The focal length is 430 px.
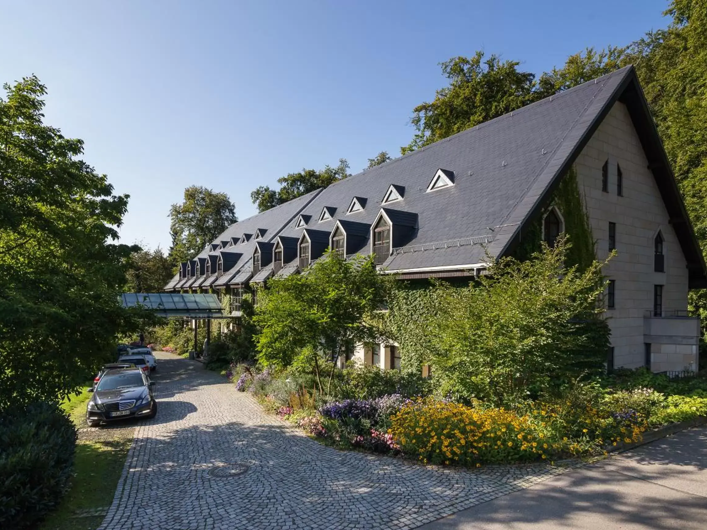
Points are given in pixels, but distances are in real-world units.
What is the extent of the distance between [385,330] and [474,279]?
3.85 m

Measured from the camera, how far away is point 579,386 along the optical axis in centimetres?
1022

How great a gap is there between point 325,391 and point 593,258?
10626mm

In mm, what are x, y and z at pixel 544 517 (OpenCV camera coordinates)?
(2880, 3816, 6506)

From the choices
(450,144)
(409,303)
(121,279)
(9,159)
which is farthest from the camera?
(450,144)

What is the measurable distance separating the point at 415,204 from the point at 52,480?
15.8 meters

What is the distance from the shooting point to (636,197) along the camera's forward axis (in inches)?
703

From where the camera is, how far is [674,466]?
27.3 ft

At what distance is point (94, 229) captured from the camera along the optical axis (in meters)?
14.6

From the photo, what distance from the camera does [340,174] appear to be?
185ft

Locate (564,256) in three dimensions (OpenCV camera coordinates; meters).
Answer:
(6.21, -0.24, 12.66)

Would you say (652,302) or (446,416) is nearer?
(446,416)

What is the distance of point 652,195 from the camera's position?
18658mm

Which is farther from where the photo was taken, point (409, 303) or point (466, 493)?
point (409, 303)

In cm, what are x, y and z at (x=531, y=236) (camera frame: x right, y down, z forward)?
(570, -91, 1382)

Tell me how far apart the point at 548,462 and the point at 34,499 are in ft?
29.4

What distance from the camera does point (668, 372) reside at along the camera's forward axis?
692 inches

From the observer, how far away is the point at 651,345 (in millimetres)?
17911

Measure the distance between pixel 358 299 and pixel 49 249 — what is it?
8.18 meters

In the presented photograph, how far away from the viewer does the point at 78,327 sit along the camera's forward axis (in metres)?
9.32

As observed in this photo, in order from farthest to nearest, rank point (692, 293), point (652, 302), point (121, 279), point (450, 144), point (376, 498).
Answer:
1. point (692, 293)
2. point (450, 144)
3. point (652, 302)
4. point (121, 279)
5. point (376, 498)

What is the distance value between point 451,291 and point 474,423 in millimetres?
4187
